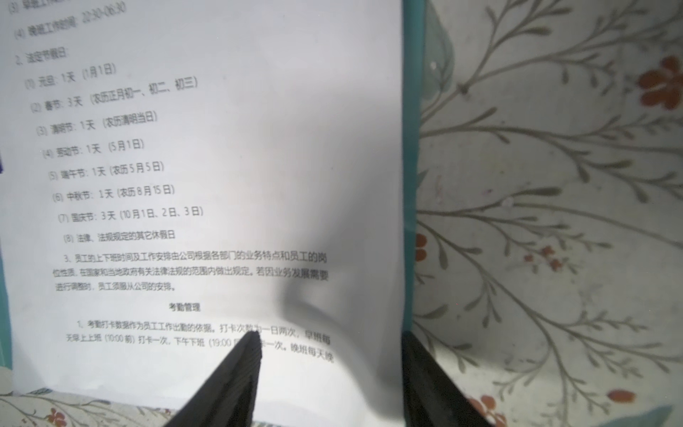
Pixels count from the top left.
Query: Tell me the distance from the camera to pixel (584,363).
Result: It's roughly 9.1 cm from the lens.
Query: Judging from the image, how far is pixel (260,137) from pixel (505,22)?
Result: 9.0 cm or so.
Query: I'd like the distance from the camera to pixel (260,137).
Result: It's 9.3 cm away.
Query: Depth reading at pixel (464,98)?
Result: Around 8.2 cm.
Query: What's the distance from my viewpoint to pixel (505,22)?
Result: 7.7 cm from the camera.
Query: Is pixel (381,267) in excess of 6.5 cm from the lens?
Result: Yes.
Query: Depth estimate for pixel (512,128), please.
Result: 8.2 cm or so.
